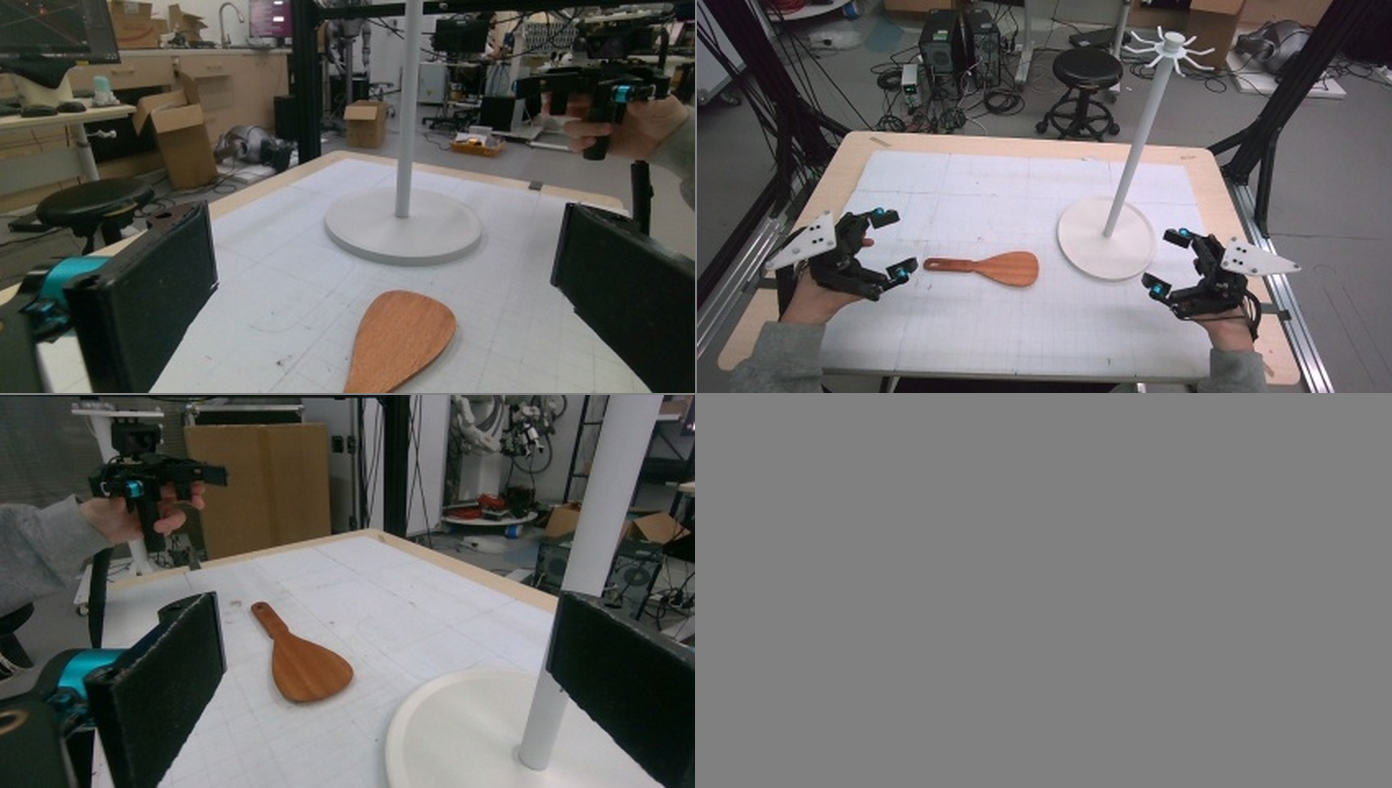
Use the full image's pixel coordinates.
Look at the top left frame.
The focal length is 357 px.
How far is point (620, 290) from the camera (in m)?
0.074
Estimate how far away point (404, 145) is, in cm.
44.4
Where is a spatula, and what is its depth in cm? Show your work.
Pixel: (400, 339)
Edge pixels: (356, 337), (438, 355)
Size in pixels = sqrt((438 - 356)^2 + (355 - 337)^2) = 84 px
True size ≈ 6.6 cm
Depth = focal length * true size / size in pixels = 357 * 6.6 / 84 = 28.0 cm
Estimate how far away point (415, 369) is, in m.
0.264
